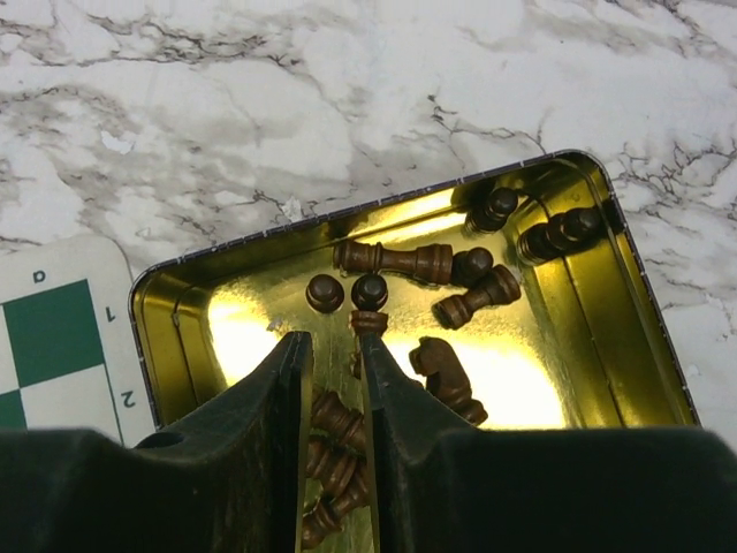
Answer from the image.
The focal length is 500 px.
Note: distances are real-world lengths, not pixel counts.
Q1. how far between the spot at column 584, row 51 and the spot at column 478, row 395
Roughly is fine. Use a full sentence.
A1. The 3D distance between the spot at column 584, row 51 and the spot at column 478, row 395 comes to 17 cm.

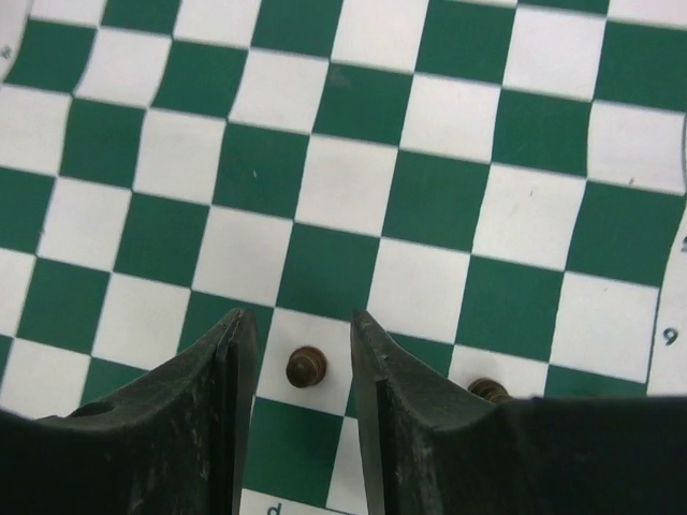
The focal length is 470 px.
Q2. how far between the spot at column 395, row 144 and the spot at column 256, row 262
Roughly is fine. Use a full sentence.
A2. The 3D distance between the spot at column 395, row 144 and the spot at column 256, row 262 comes to 8 cm.

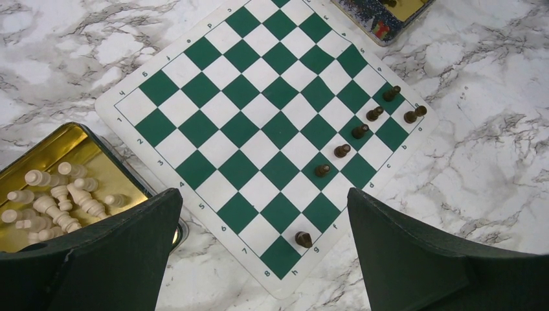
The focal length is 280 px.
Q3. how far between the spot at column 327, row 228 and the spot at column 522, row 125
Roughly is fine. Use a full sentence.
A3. The 3D distance between the spot at column 327, row 228 and the spot at column 522, row 125 comes to 34 cm.

